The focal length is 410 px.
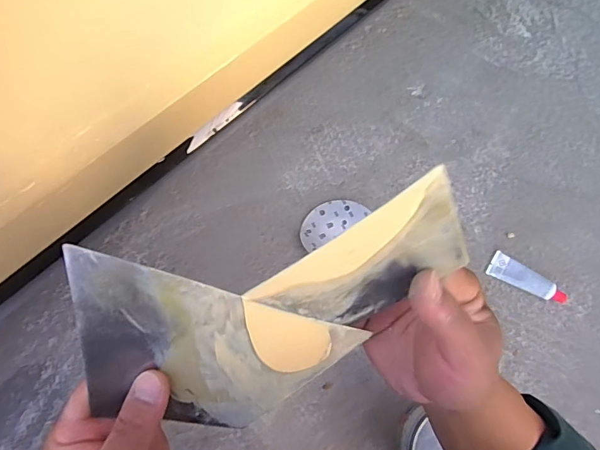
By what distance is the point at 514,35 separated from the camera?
86.9 cm

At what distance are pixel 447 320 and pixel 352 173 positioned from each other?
22.68 inches

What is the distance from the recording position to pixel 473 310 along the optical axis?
25.7 cm

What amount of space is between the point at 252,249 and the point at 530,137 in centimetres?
56.5

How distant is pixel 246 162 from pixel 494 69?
1.766ft

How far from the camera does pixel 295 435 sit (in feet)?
2.13

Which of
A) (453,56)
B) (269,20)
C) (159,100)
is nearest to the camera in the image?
(159,100)

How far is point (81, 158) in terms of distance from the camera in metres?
0.31

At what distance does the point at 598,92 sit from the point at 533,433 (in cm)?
78.7

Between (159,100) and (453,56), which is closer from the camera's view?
(159,100)

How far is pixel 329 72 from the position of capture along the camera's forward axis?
33.33 inches

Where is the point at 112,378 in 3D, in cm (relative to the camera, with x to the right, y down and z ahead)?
(-11.0, 8.9, 24.2)

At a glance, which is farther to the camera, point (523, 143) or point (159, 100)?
point (523, 143)

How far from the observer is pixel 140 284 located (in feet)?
0.72

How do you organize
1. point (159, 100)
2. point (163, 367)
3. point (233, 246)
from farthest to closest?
point (233, 246) > point (159, 100) > point (163, 367)

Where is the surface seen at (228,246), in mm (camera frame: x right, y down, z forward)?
(-129, 39, 749)

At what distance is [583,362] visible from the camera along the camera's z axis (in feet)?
2.19

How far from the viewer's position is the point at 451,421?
0.980 feet

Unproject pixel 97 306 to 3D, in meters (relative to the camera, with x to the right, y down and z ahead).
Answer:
(-0.106, 0.043, 0.218)

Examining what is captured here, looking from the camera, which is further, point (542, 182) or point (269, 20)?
point (542, 182)

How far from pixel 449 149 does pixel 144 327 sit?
27.43 inches

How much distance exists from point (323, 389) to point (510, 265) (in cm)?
37.7

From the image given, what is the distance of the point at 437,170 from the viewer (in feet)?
0.58
